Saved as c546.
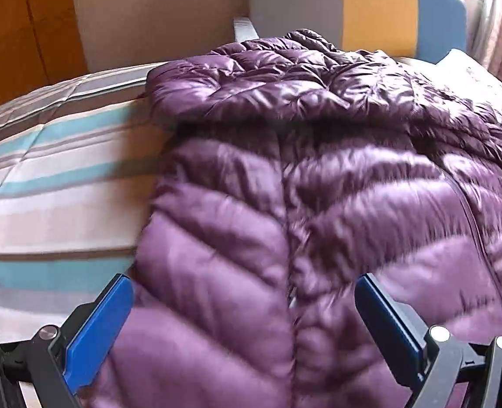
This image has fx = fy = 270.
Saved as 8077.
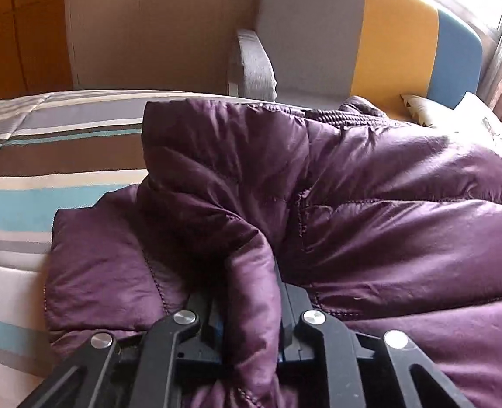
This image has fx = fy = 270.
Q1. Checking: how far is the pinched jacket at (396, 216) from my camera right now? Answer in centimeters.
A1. 11.3 cm

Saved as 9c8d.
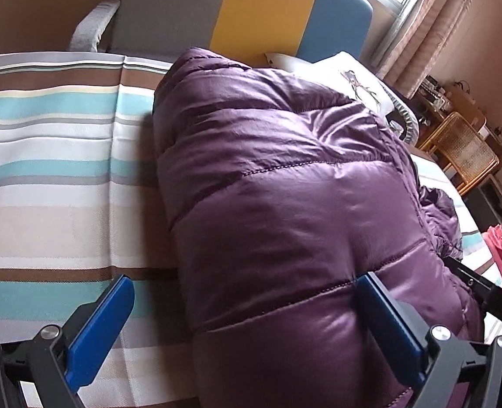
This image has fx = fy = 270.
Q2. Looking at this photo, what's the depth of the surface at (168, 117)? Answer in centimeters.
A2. 18.2 cm

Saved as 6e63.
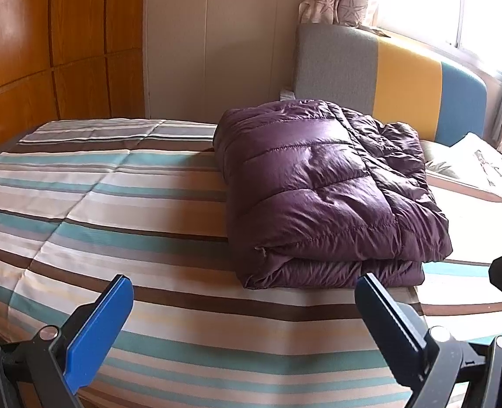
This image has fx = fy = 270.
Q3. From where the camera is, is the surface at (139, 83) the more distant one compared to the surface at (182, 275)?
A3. yes

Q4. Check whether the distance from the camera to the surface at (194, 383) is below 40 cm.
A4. yes

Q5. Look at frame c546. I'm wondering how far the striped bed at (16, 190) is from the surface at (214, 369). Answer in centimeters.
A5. 27.1 cm

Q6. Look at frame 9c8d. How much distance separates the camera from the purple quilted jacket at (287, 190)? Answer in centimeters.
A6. 12.9 cm

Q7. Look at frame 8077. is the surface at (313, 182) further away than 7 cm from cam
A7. yes

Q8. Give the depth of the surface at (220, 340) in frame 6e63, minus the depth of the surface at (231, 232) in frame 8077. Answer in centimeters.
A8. 10.5 cm

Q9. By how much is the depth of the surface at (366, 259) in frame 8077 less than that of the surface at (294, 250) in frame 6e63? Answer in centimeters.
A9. 11.3 cm

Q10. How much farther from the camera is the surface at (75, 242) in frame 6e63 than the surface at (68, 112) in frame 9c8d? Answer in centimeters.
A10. 6.8 cm

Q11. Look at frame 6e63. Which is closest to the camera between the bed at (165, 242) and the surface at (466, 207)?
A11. the bed at (165, 242)

